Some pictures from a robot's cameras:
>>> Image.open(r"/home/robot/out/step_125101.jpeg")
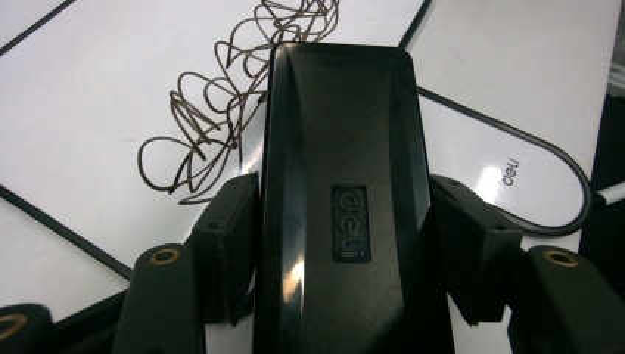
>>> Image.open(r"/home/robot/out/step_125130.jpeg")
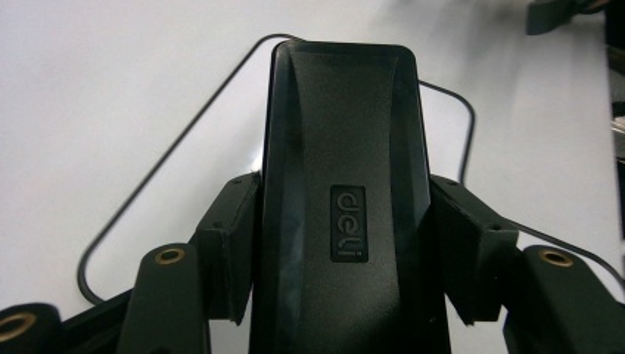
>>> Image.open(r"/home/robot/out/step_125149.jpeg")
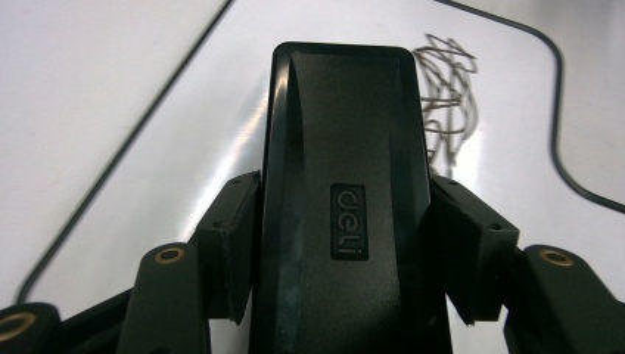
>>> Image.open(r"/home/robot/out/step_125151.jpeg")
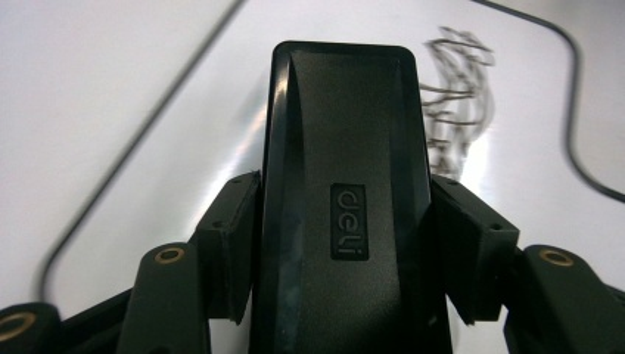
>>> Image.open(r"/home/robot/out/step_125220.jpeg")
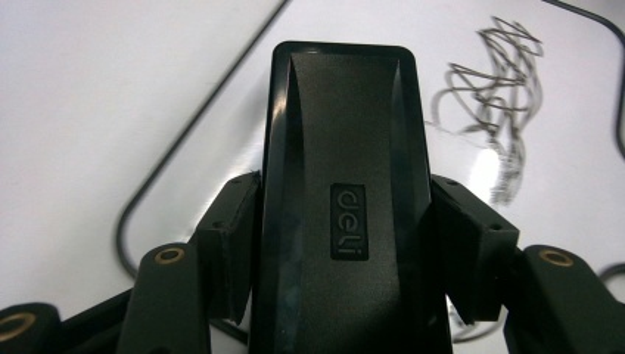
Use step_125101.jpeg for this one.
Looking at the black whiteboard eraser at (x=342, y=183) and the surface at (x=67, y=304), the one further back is the surface at (x=67, y=304).
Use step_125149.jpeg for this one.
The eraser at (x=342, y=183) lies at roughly eight centimetres from the camera.
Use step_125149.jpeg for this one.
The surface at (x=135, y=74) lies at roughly fourteen centimetres from the camera.
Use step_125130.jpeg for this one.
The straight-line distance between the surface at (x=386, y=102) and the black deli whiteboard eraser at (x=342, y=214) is four centimetres.
